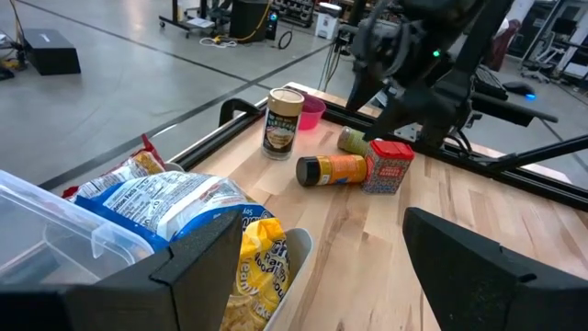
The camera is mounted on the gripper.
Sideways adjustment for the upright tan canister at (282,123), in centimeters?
Left by 3.5 cm.
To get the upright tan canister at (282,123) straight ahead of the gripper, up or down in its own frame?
Down.
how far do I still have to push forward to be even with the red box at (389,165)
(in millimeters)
349 mm.
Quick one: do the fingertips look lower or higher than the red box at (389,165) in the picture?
Lower.
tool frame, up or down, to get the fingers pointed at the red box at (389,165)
Down.
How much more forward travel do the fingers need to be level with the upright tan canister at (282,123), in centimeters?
38.7 cm.
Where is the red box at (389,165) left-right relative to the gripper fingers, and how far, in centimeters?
Right by 13.5 cm.
